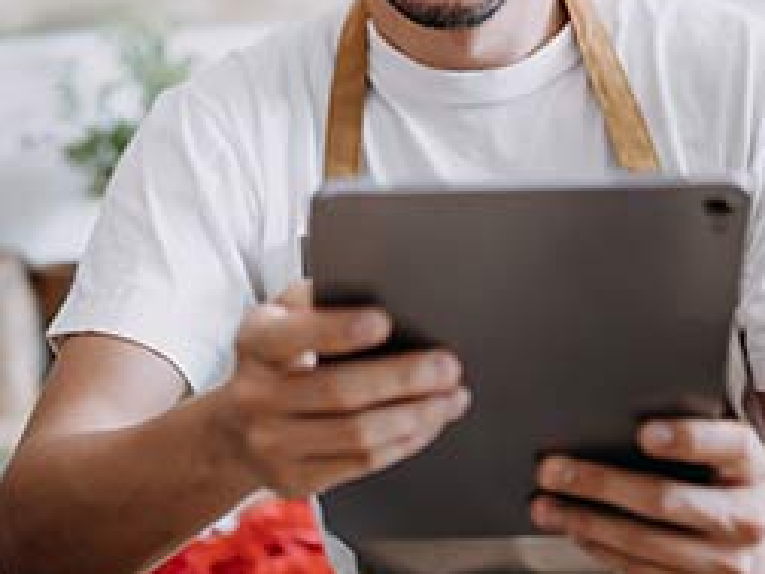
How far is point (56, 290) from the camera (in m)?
3.062
